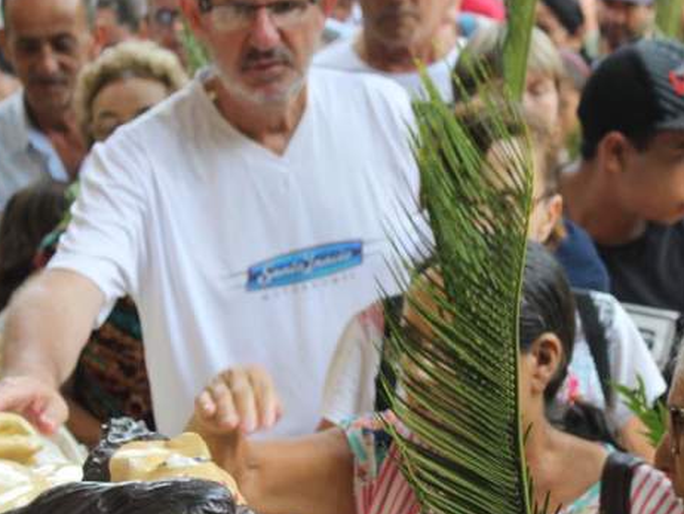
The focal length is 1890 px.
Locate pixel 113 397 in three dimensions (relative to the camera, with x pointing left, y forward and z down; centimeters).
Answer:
(57, 478, 35)

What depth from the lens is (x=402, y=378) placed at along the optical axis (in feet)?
8.80

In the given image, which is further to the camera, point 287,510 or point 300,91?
point 300,91

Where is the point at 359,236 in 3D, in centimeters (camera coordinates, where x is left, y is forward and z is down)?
(-4, 441, -5)

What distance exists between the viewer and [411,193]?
13.9 feet

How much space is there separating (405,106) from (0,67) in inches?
119

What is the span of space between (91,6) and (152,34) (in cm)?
104

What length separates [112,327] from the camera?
189 inches

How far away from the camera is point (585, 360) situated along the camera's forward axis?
4025 mm

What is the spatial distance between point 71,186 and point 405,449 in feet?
10.1

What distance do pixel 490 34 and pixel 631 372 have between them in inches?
71.9

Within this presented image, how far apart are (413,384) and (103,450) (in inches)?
23.3

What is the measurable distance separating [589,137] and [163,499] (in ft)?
8.99

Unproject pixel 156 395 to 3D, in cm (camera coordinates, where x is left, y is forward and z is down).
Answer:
(43, 437, 32)

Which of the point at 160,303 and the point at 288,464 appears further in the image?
the point at 160,303

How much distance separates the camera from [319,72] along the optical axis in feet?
15.3

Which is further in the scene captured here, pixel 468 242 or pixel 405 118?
pixel 405 118

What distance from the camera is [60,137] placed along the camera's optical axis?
6237 mm

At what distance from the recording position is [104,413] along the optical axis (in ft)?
15.7

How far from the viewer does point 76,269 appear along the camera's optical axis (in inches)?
163

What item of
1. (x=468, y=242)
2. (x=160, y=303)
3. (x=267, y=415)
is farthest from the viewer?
(x=160, y=303)

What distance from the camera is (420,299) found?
2.91 metres

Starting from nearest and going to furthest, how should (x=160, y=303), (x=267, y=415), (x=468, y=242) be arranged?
1. (x=468, y=242)
2. (x=267, y=415)
3. (x=160, y=303)
